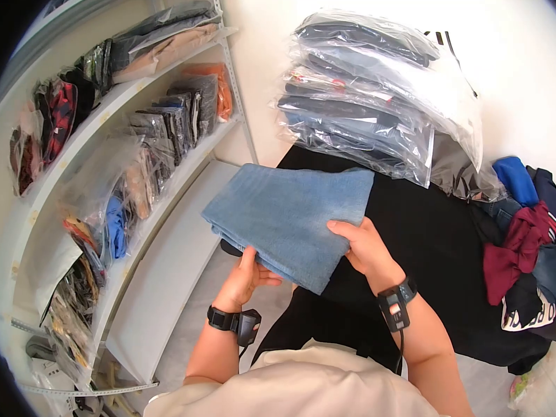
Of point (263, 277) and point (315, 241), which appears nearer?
point (315, 241)

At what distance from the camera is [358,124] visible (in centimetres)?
42.7

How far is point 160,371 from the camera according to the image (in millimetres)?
814

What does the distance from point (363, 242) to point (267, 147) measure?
0.987 m

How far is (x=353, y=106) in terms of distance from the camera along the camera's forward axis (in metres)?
0.408

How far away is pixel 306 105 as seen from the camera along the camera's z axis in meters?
0.452

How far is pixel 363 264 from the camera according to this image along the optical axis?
0.308 m

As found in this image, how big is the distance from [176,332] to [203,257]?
17.90 inches

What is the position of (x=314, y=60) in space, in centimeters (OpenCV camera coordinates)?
(6.5, -30.0, 35.5)

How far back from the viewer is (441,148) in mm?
512

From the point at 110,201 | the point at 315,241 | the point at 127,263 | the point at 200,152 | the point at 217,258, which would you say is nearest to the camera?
the point at 315,241

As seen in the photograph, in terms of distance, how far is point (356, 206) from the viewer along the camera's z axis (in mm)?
335

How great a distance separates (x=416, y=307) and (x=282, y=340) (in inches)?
14.73

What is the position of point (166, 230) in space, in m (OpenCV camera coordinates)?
(-0.638, 0.120, 1.103)

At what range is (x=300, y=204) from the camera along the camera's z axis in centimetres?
39.5

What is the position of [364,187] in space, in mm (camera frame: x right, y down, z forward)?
(141, -36, 333)

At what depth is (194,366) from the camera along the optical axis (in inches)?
11.45

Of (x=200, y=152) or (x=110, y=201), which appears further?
(x=200, y=152)

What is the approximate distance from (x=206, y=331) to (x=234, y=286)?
10.3 centimetres

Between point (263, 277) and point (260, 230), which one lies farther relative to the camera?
point (263, 277)

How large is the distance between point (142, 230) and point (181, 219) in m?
0.448

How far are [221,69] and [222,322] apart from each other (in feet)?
2.967

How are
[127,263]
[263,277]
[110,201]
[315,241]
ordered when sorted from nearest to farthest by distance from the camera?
[315,241] < [263,277] < [110,201] < [127,263]
